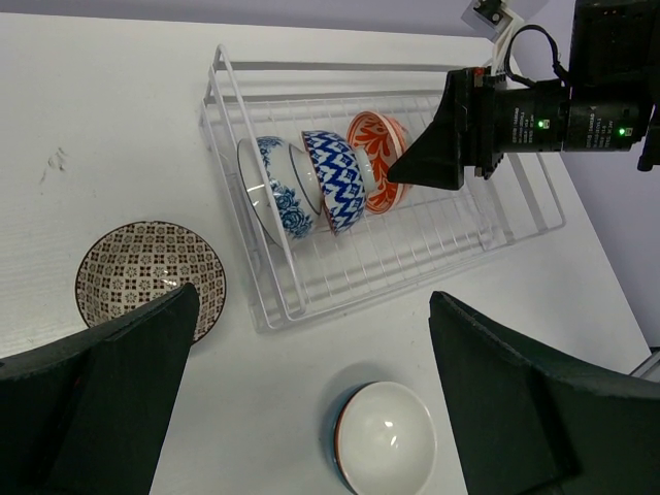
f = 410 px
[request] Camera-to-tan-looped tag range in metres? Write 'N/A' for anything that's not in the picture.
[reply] N/A
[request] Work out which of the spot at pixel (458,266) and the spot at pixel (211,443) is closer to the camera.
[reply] spot at pixel (211,443)
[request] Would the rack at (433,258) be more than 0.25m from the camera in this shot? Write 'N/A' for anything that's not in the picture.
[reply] Yes.
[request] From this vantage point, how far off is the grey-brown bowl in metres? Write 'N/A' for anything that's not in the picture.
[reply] 0.380
